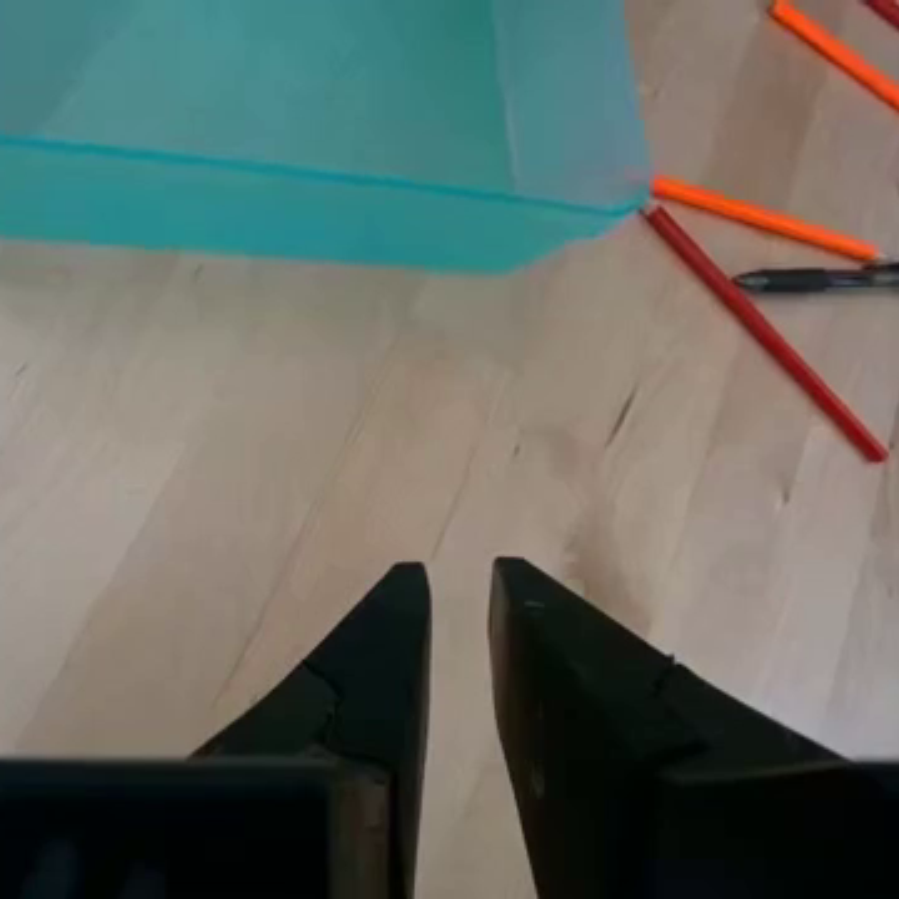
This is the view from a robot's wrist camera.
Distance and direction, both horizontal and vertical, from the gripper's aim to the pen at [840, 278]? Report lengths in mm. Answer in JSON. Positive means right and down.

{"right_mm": 216, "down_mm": -4}

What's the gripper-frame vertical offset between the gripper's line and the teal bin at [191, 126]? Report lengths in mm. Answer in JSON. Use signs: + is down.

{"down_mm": -69}

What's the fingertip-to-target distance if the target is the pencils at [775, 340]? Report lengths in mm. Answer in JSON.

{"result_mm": 320}

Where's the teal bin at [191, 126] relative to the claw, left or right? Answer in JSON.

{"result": "left"}

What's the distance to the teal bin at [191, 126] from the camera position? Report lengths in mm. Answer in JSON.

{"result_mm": 293}

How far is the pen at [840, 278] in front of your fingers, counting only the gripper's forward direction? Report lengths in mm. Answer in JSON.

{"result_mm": 300}

